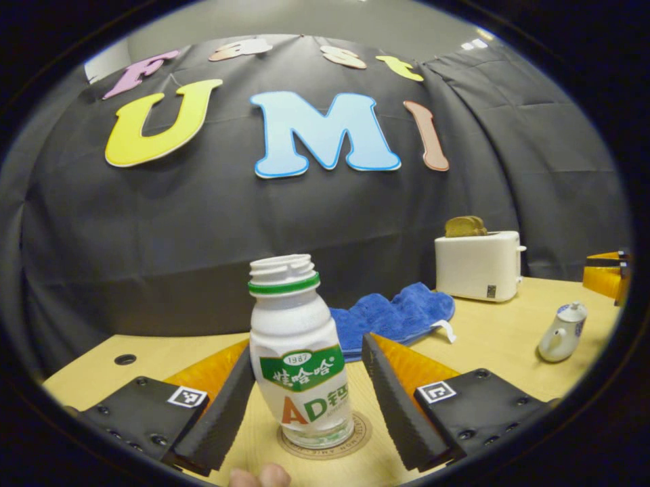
point x=128, y=308 further from lens than point x=367, y=397
True or false?

true

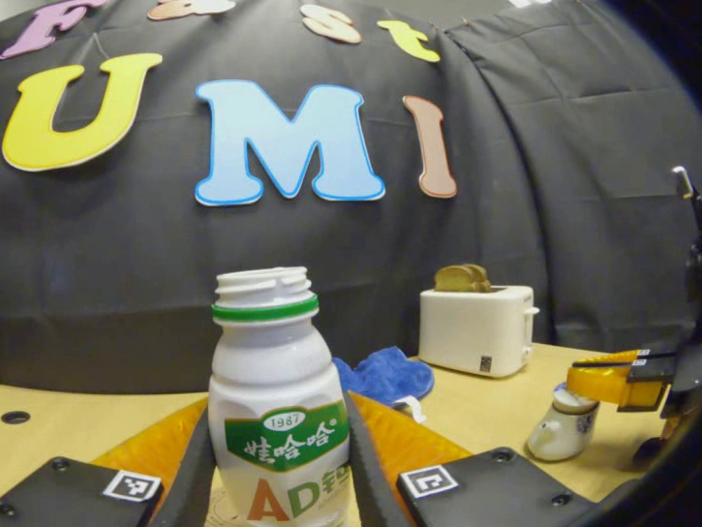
point x=469, y=81 further from lens than the bottle seen at x=278, y=413
True or false?

true

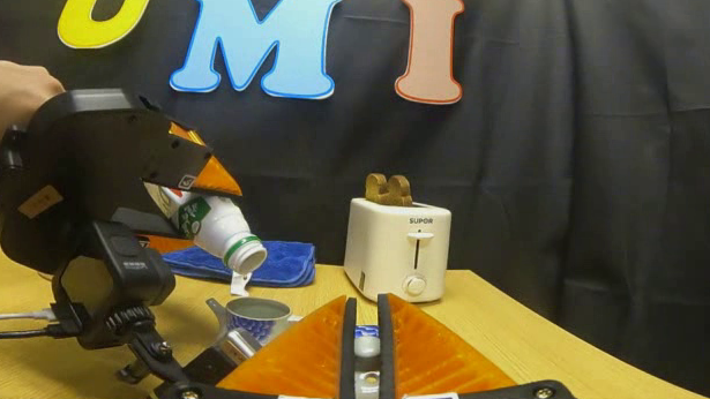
point x=245, y=87 further from lens than point x=411, y=219
True or false?

true

